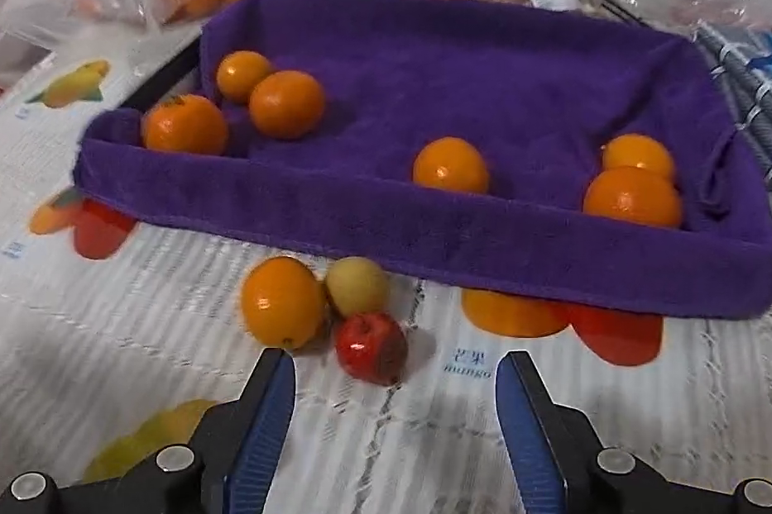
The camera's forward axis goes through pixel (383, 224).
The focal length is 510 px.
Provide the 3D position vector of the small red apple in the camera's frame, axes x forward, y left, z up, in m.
[0.166, 0.008, -0.035]
